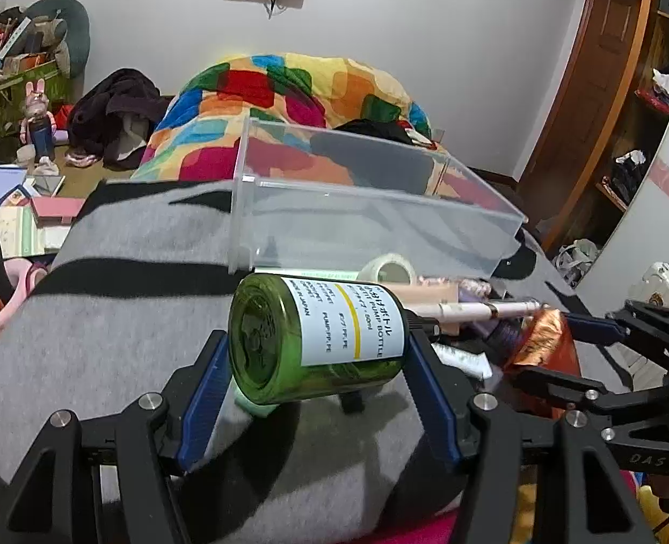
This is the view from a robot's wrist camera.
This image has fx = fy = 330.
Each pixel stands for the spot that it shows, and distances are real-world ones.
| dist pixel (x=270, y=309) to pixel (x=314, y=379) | 2.4 cm |
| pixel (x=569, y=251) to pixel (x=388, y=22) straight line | 155.0 cm |
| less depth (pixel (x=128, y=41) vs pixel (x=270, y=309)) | pixel (x=270, y=309) |
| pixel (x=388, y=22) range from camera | 141.3 cm |
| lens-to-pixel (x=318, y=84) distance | 85.9 cm |
